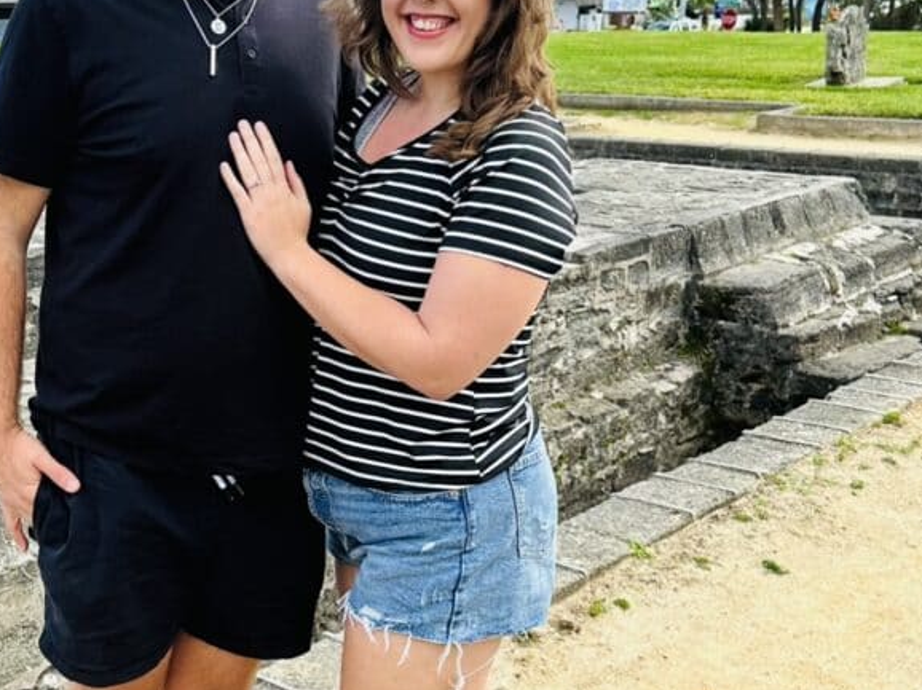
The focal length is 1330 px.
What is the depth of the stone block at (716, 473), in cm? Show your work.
Opposite edges: (665, 476), (757, 478)
Actual size ≈ 35.5 cm
Size in the image = √((757 - 665)² + (478 - 476)²) = 92 px
Distance from the camera = focal length · actual size / size in the image = 1330 · 35.5 / 92 = 513.2 cm
